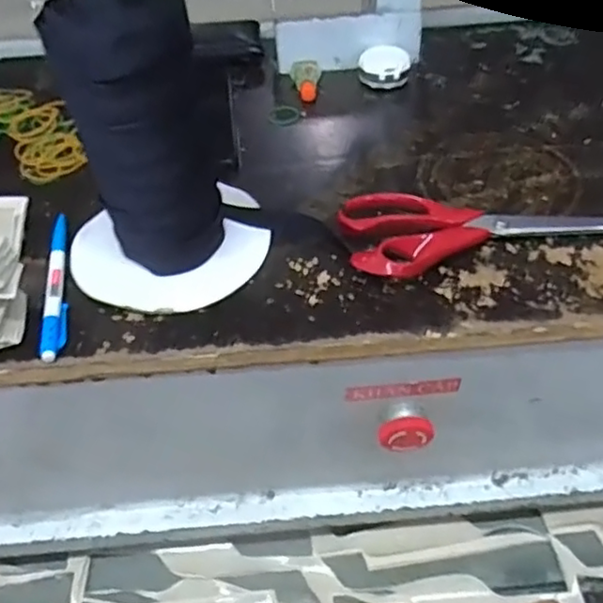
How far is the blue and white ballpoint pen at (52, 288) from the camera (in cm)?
42.6
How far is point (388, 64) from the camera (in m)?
0.578
